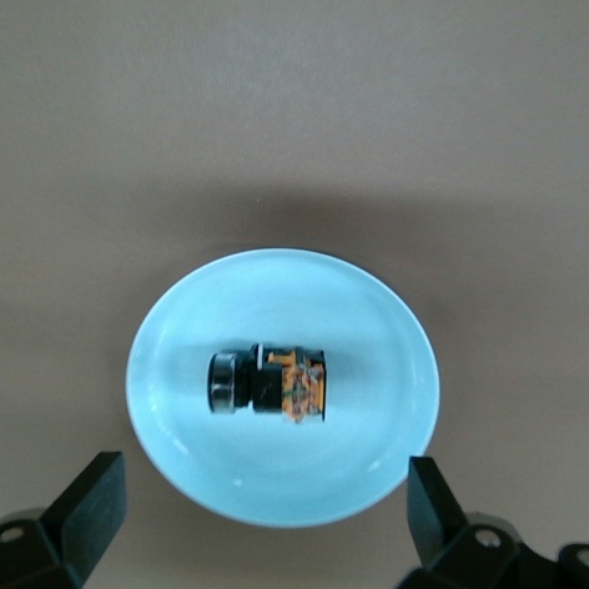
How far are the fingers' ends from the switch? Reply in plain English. The gap from the gripper tips to the switch is around 4 inches.
